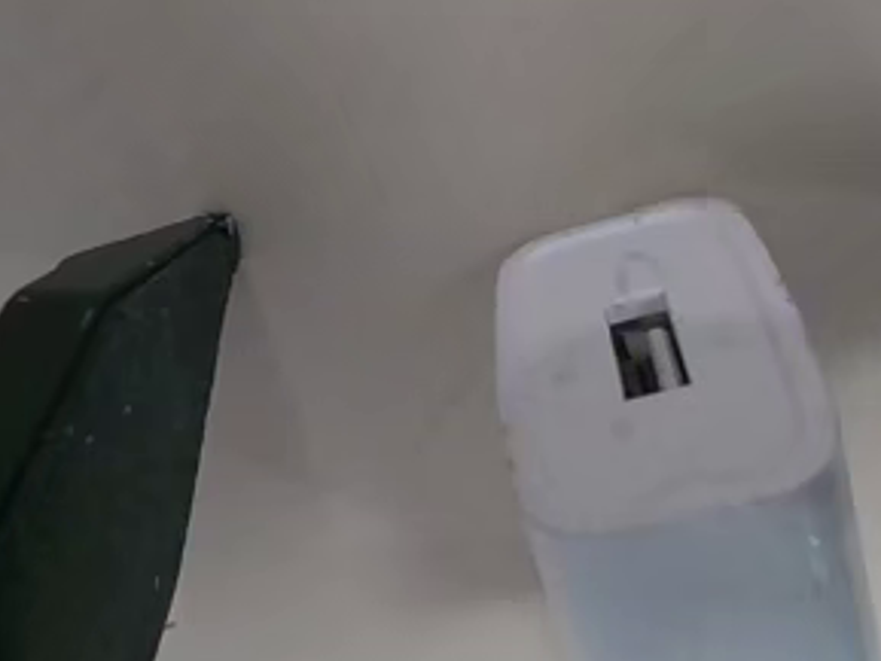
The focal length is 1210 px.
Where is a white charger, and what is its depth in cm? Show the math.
Pixel: (672, 427)
Endpoints: (546, 591), (850, 524)
Apparent size = sqrt((850 - 546)**2 + (591 - 524)**2) = 311 px
Physical size ~ 2.1 cm
Depth = focal length * physical size / apparent size = 1210 * 2.1 / 311 = 8.2 cm
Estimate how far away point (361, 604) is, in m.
0.113
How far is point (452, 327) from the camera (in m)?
0.106
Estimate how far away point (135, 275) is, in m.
0.081
